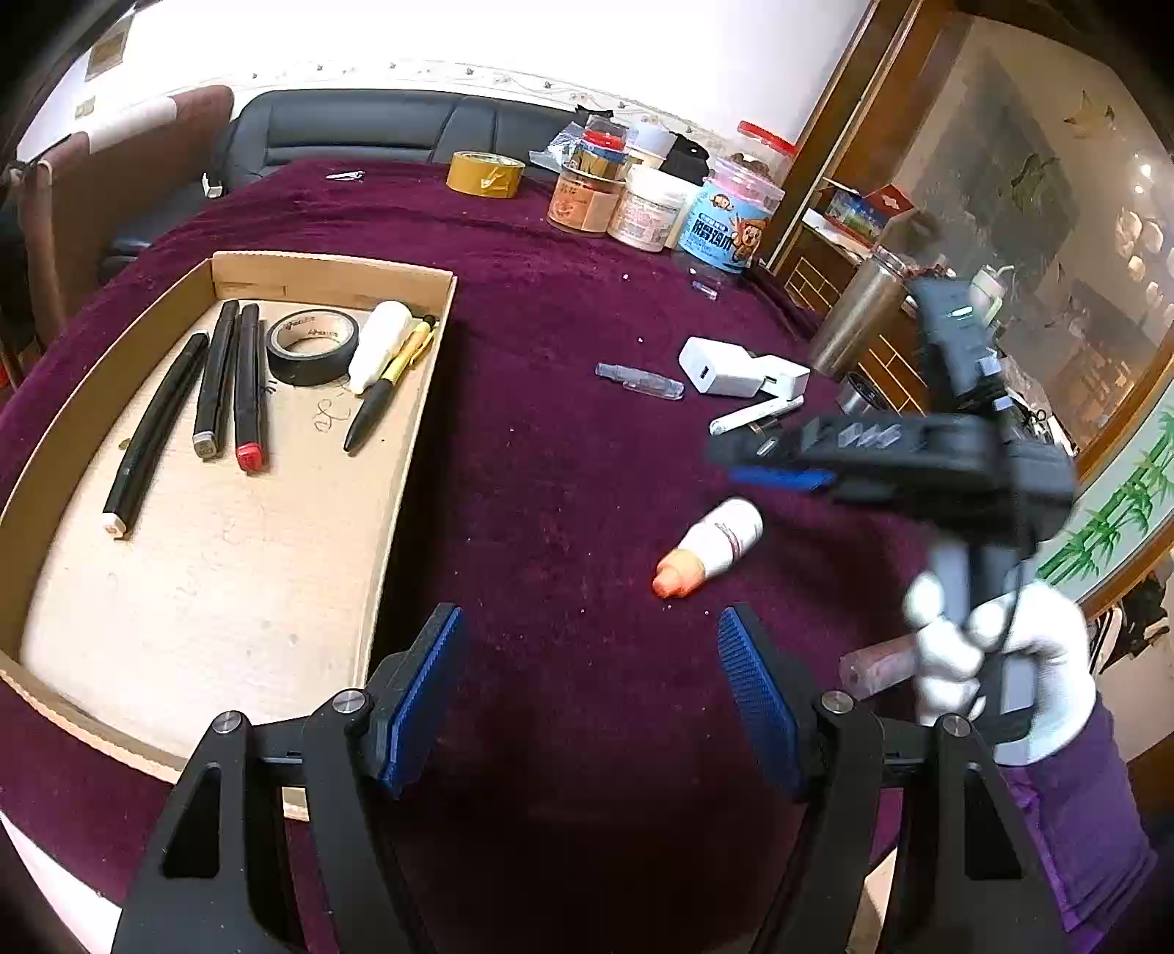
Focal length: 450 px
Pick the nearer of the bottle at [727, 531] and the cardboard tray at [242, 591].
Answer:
I'd say the cardboard tray.
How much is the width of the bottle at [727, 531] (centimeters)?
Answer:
About 2.6 centimeters across.
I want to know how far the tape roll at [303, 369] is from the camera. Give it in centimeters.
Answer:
Close to 20.0 centimeters.
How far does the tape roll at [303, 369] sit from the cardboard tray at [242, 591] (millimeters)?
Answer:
Looks like 124 millimeters.
